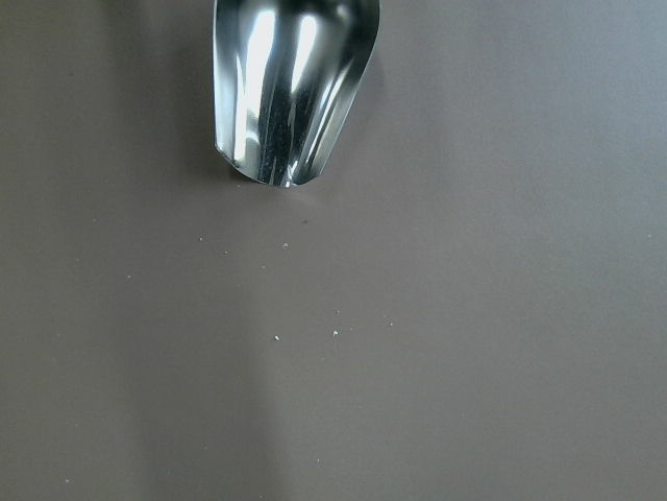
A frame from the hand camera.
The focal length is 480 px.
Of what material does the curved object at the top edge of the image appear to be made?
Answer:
Shiny, polished metal.
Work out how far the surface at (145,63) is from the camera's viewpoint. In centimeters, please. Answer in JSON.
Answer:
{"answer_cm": 31.8}
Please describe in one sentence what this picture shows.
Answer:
The picture shows a curved, shiny metal piece resembling a scoop at the top edge, above a plain grey-brown surface scattered with a few tiny pale specks.
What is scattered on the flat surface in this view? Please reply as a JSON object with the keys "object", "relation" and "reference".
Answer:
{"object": "tiny pale specks", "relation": "on", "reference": "flat surface"}
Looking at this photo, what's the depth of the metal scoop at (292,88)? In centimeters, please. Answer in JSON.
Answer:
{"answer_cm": 29.8}
